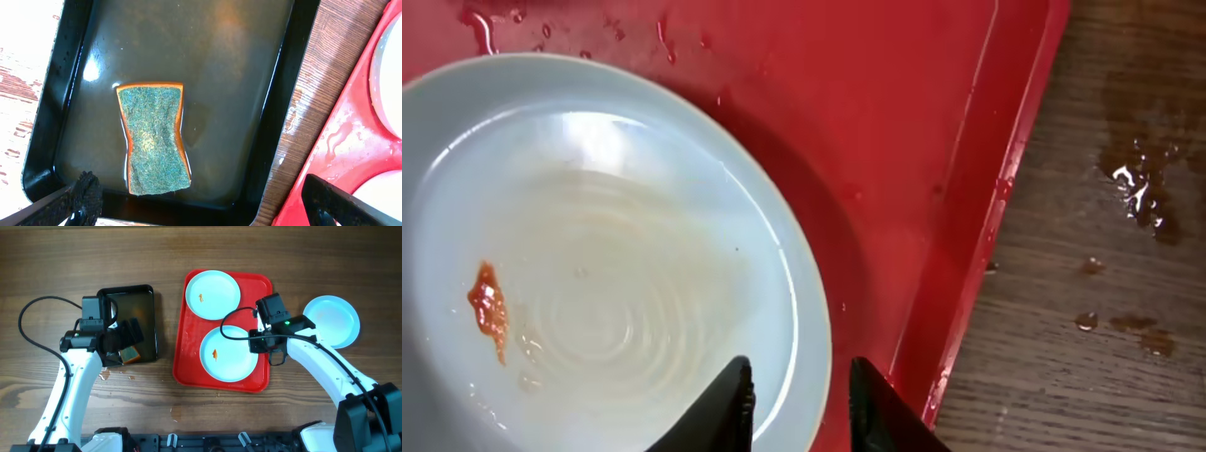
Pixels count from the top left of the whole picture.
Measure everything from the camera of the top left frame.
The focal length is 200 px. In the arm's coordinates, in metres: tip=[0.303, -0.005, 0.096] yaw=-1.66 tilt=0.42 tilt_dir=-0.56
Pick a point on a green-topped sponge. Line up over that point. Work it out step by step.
Green-topped sponge: at (154, 138)
Going straight down, the gripper lands at: (180, 144)
Offset right in the image ≈ -0.022 m
Offset up in the image ≈ 0.006 m
Image right, in the arm's axes = (cos(yaw), sin(yaw)) = (cos(-1.66), sin(-1.66)) = (-0.089, -0.996)
Image up, in the arm's axes = (-sin(yaw), cos(yaw)) = (0.996, -0.089)
Move = offset right × image right + offset up × image up = -0.022 × (-0.089, -0.996) + 0.006 × (0.996, -0.089) = (0.008, 0.021) m
Goal = tip + move = (0.303, -0.005) + (0.008, 0.021) = (0.311, 0.016) m
Length of the move = √(0.008² + 0.021²) = 0.022 m
Already lined up (within 0.02 m)? 0.022 ≥ 0.02, so no
